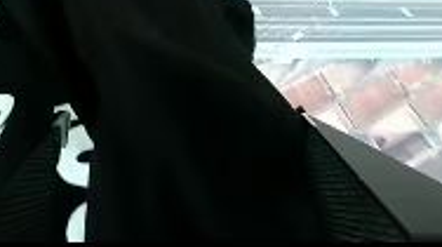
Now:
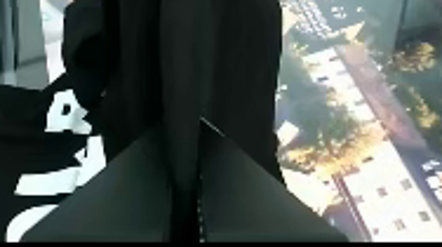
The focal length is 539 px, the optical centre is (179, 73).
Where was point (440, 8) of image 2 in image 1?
out of view
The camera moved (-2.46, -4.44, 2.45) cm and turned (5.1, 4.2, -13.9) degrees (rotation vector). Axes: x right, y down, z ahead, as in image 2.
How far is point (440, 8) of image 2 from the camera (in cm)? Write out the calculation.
Same point in image 1: out of view, so can't triangulate
Depth by eye ~ 56.0 cm
